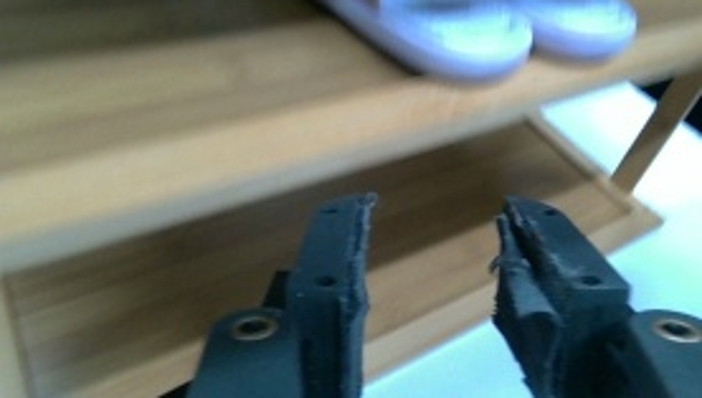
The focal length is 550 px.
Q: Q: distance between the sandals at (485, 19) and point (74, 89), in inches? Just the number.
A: 5.3
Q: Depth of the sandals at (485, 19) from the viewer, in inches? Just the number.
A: 7.7
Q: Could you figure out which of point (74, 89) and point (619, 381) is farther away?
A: point (74, 89)
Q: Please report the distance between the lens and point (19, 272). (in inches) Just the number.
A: 13.0
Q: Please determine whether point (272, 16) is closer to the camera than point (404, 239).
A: yes
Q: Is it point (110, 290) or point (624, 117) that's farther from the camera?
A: point (624, 117)
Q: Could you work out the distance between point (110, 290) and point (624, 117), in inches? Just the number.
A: 19.5
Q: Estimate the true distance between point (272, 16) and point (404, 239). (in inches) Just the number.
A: 8.3
